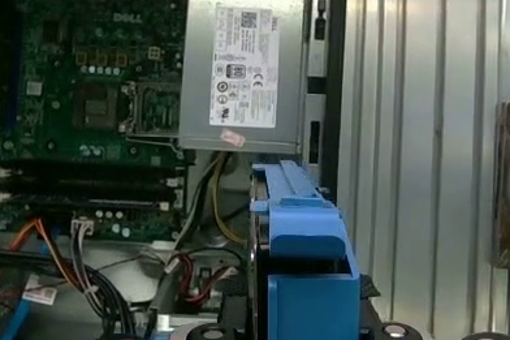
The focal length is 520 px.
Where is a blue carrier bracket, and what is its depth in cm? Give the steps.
Pixel: (311, 263)
Edge pixels: (268, 282), (358, 274)
Size in the image = √((358 - 268)² + (282 - 274)²) = 90 px
Actual size ≈ 2.1 cm
Depth = focal length · actual size / size in the image = 520 · 2.1 / 90 = 12.1 cm
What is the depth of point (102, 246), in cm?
47.5
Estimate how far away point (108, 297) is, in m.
0.408
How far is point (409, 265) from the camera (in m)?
0.494
